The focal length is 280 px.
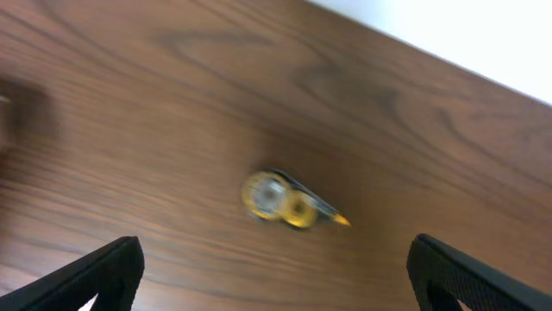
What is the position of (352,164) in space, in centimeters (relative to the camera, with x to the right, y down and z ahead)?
(7.8, 1.0, 27.7)

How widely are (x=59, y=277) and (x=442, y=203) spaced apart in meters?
0.322

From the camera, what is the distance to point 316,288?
246mm

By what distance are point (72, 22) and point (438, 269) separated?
31.7 cm

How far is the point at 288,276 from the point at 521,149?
1.041ft

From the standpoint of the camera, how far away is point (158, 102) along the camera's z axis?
9.75 inches

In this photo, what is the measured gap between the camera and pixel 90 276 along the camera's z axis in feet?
0.232

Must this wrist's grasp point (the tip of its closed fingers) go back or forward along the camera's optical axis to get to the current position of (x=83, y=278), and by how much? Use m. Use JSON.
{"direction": "back", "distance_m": 0.027}

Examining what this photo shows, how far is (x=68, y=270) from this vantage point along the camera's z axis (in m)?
0.068

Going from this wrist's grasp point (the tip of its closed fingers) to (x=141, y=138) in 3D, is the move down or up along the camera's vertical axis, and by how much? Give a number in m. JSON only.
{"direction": "up", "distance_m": 0.048}

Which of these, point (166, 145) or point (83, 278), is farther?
point (166, 145)

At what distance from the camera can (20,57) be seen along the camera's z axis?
0.753ft

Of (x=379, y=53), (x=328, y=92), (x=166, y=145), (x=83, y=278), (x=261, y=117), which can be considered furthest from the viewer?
(x=379, y=53)

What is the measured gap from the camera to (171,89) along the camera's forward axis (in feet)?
0.828

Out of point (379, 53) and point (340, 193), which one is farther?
point (379, 53)

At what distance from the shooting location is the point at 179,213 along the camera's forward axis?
0.233 meters

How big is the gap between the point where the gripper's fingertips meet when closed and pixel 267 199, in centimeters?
14.7

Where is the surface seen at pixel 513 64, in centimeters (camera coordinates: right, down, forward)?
(27.3, -10.2, 31.5)

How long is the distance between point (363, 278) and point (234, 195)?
0.142 meters

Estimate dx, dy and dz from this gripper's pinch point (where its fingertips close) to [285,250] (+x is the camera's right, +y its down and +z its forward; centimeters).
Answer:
(1.1, 5.0, 15.2)

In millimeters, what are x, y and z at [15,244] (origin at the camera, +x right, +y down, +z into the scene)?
(-190, 66, 204)

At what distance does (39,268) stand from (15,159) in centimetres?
8.5

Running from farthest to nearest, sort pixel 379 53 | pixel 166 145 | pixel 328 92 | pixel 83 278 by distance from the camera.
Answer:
pixel 379 53 → pixel 328 92 → pixel 166 145 → pixel 83 278

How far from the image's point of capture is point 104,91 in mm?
239

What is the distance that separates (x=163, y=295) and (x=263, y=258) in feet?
0.275

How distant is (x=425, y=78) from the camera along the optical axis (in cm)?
32.1
